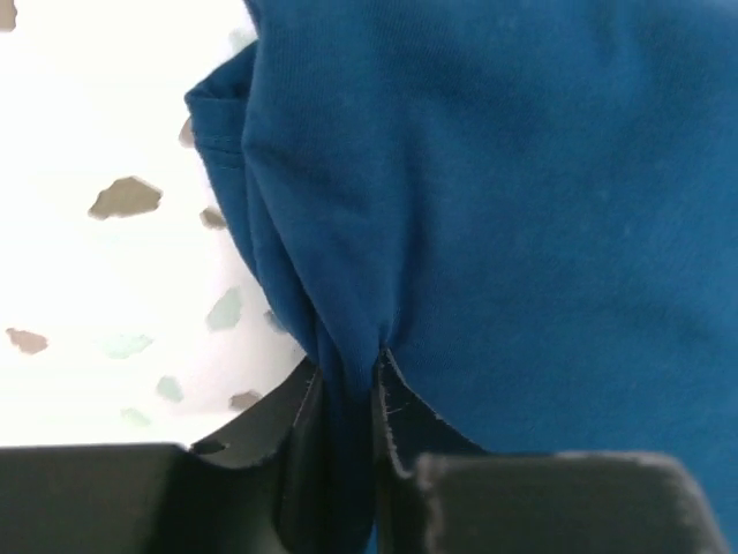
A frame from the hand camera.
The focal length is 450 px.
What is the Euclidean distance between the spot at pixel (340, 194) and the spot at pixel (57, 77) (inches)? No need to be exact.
3

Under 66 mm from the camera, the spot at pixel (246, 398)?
no

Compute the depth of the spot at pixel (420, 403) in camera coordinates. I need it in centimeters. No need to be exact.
9

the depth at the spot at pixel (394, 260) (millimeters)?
132

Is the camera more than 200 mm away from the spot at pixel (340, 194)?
no

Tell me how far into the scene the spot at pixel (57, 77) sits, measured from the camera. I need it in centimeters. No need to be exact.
11

